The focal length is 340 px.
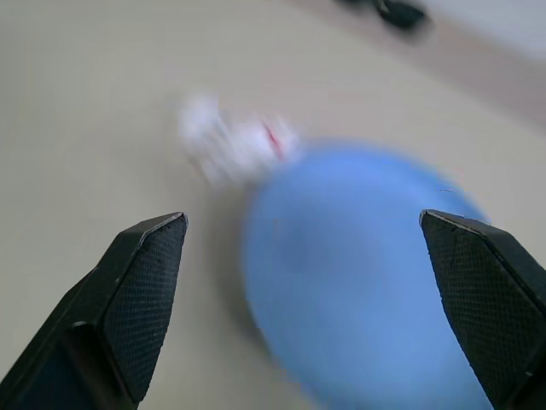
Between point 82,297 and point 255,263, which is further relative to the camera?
point 255,263

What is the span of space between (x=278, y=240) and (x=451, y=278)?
5.65 inches

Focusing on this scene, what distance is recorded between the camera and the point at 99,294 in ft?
0.200

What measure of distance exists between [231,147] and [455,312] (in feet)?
0.612

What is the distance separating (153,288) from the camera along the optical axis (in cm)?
7.5

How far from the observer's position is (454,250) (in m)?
0.083

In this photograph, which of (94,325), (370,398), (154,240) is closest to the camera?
(94,325)

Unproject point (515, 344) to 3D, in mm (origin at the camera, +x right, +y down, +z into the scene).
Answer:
(47, 27, 63)

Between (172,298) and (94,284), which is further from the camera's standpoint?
(172,298)

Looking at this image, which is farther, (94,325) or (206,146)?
(206,146)

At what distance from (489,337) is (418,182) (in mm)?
234

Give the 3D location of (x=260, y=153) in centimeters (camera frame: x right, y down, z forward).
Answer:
(-0.6, -3.6, 23.9)

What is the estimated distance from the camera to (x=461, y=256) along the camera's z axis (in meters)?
0.080

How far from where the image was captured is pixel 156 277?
78 mm

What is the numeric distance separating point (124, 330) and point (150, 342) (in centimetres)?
1.3

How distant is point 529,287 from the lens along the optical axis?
60 millimetres

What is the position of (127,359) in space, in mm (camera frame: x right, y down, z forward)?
(-28, 30, 65)

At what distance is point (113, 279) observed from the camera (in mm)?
63

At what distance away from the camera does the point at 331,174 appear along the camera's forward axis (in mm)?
262

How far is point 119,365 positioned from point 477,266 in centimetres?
7.7

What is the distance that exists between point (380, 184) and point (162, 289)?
233mm

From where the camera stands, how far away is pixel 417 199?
0.284 m

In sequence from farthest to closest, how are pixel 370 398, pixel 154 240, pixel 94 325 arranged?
pixel 370 398 > pixel 154 240 > pixel 94 325
